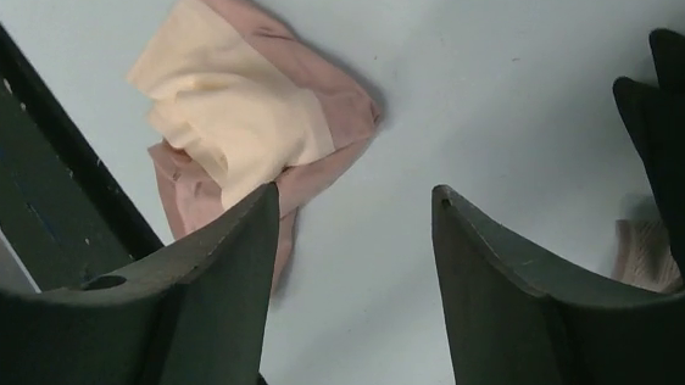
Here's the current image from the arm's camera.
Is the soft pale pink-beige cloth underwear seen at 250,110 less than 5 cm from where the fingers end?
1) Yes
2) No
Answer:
2
